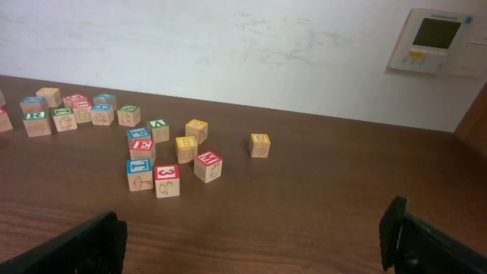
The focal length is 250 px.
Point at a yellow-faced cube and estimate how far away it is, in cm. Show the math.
Position in the image: (196, 126)
Endpoints: (186, 131), (207, 132)
Size in the image = √((207 - 186)² + (132 - 131)²) = 21 px
Real size ≈ 3.9 cm
Depth = focal length × real size / size in the image = 250 × 3.9 / 21 = 46.4 cm
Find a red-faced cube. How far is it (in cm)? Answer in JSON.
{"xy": [142, 149], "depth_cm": 36.3}
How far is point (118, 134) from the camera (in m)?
0.443
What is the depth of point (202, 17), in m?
0.525
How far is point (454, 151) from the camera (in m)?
0.553
